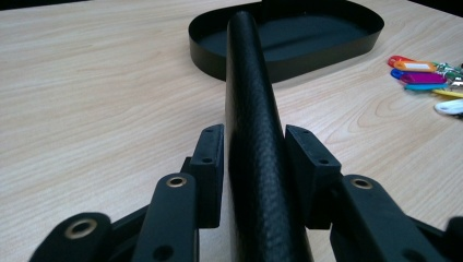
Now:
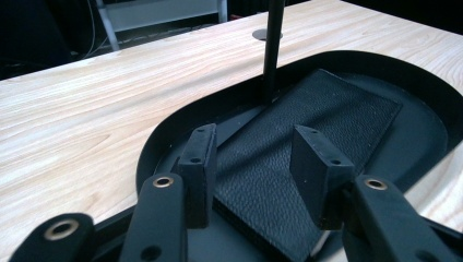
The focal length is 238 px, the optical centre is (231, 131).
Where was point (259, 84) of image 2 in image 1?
[258, 9]
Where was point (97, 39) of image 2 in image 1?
hidden
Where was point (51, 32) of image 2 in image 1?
out of view
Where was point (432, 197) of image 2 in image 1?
[351, 65]
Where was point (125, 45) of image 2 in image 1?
hidden
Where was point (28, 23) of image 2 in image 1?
out of view
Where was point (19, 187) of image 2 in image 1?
[113, 46]
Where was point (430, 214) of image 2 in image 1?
[347, 70]
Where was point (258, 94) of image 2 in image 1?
[257, 16]
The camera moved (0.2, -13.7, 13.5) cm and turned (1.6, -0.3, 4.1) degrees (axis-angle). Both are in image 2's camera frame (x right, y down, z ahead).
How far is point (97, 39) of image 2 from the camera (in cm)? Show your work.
Match in image 1: hidden, so can't triangulate
Depth ≈ 151.2 cm
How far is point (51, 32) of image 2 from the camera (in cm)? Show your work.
Match in image 1: out of view, so can't triangulate
Depth ≈ 113.7 cm
